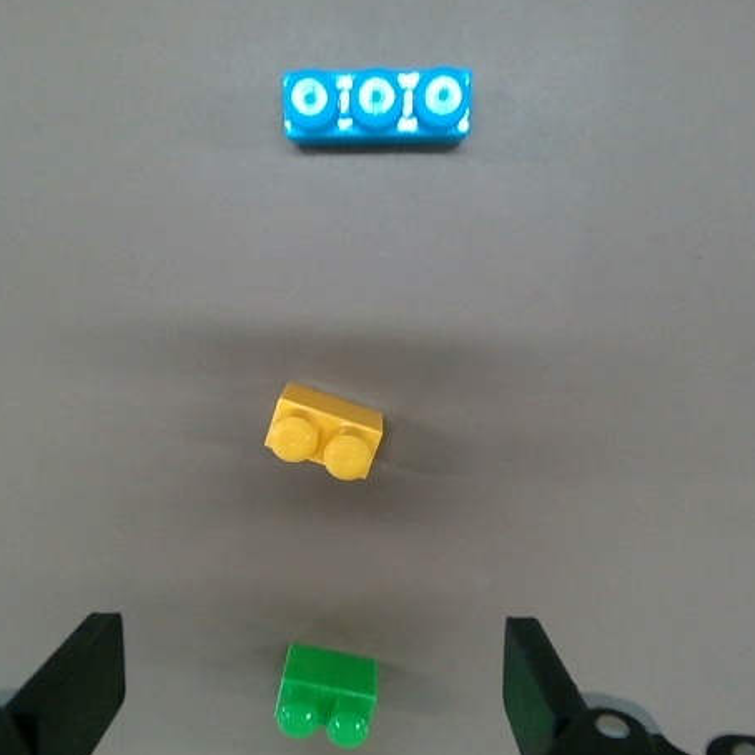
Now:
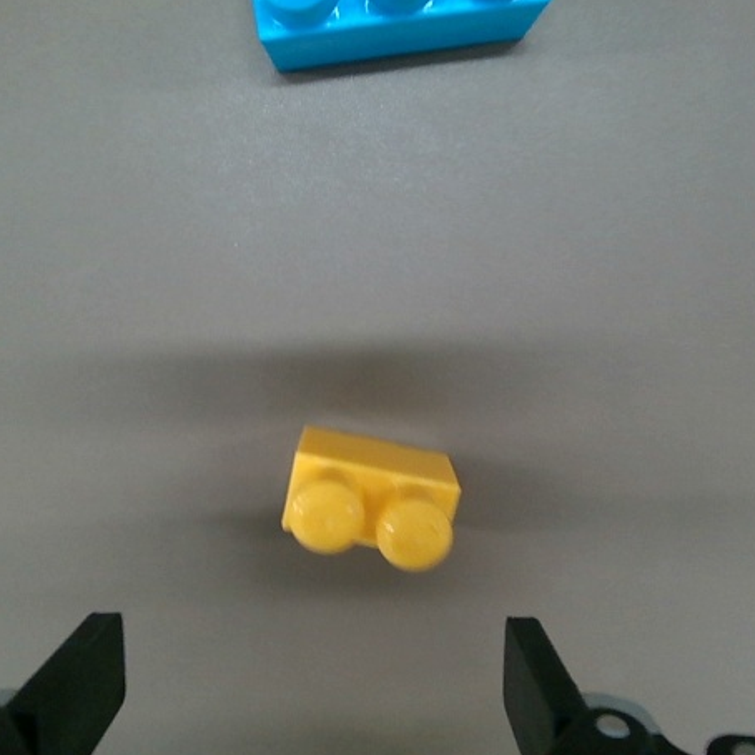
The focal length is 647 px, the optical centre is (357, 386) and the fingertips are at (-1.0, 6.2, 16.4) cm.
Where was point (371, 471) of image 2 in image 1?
[327, 415]
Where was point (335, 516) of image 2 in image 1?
[298, 440]
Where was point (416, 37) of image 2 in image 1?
[387, 141]
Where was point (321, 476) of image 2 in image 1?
[294, 414]
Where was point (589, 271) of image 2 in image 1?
[492, 297]
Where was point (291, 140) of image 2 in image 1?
[300, 191]
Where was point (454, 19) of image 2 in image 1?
[410, 138]
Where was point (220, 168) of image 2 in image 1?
[250, 203]
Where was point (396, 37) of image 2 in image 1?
[374, 140]
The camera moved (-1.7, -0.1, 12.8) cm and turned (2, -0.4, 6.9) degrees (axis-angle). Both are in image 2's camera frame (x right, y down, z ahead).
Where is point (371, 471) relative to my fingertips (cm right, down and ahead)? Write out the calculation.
Same point in image 1: (327, 415)
Lens distortion: small
With the camera's turn undone = (327, 415) rotated by (-2, 0.4, -6.9) degrees = (337, 441)
Shift in x = 337 - 371 = -34 px
Pixels from centre = 337 - 357 = -20 px
Depth = (focal length * move right - pixels from centre * move ahead) / shift = (647 * (-1.7) - (-20) * 12.8) / (-34) = (-1099.9 - (-256)) / (-34) = -843.9 / (-34) = 24.8 cm
Right of the camera = (x - centre x) * depth / focal length = (371 - 357) * 24.8 / 647 = 0.5 cm
Down from the camera = (y - centre y) * depth / focal length = (471 - 386) * 24.8 / 647 = 3.3 cm
Offset = (right, down, depth) - fingertips = (0.5, 3.3, 24.8) - (-1.0, 6.2, 16.4) = (1.5, -2.9, 8.4) cm
Between the fingers? no
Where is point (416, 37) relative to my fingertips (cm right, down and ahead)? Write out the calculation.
Same point in image 1: (387, 141)
Lens distortion: small
With the camera's turn undone = (387, 141) rotated by (-2, 0.4, -6.9) degrees = (363, 164)
Shift in y = 164 - 37 = 127 px
Pixels from centre = 164 - 386 = -222 px
Depth = (focal length * move down - pixels from centre * move ahead) / shift = (647 * (-0.1) - (-222) * 12.8) / 127 = (-64.7 - (-2841.6)) / 127 = 2776.9 / 127 = 21.9 cm
Right of the camera = (x - centre x) * depth / focal length = (416 - 357) * 21.9 / 647 = 2.0 cm
Down from the camera = (y - centre y) * depth / focal length = (37 - 386) * 21.9 / 647 = -11.8 cm
Offset = (right, down, depth) - fingertips = (2.0, -11.8, 21.9) - (-1.0, 6.2, 16.4) = (3.0, -18.0, 5.5) cm
Between the fingers? no
